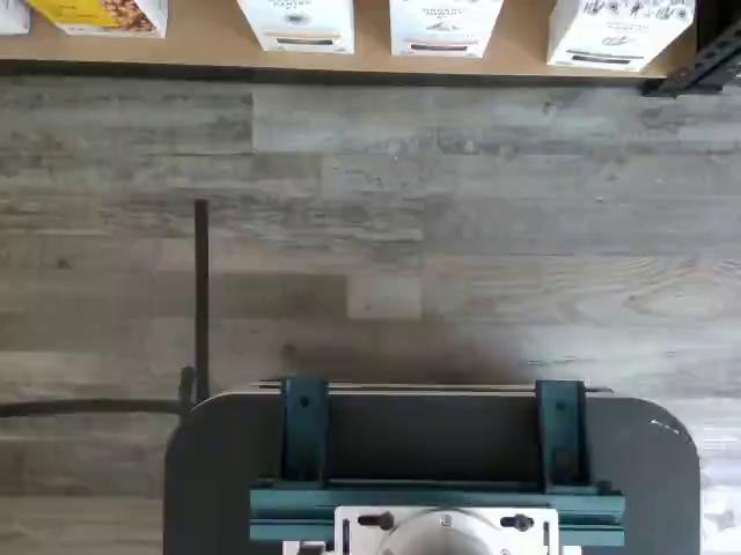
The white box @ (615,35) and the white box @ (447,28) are 0.188 metres apart.
